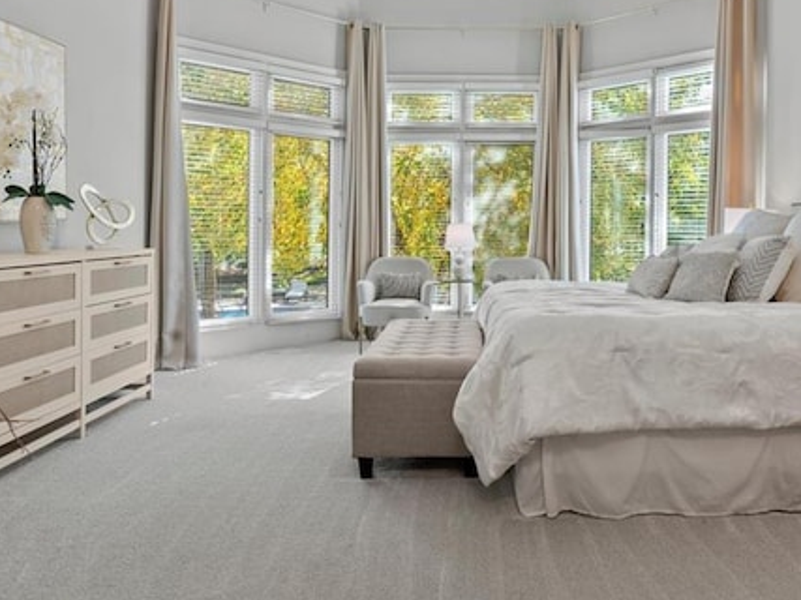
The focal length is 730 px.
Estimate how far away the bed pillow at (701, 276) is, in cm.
344.3
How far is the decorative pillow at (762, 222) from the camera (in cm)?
420.1
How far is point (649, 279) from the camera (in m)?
3.727
